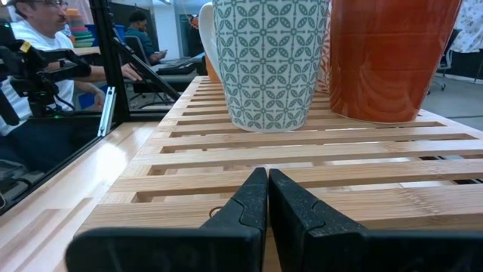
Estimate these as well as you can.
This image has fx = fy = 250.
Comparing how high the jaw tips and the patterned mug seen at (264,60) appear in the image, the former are lower.
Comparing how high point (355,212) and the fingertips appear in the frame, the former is lower.
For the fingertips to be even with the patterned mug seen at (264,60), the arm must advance 7.1 centimeters.
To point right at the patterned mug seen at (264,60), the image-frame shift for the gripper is up.
